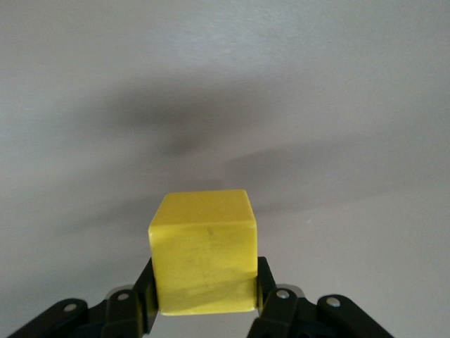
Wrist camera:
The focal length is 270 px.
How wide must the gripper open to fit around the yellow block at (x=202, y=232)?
I'd say 4.8 centimeters.

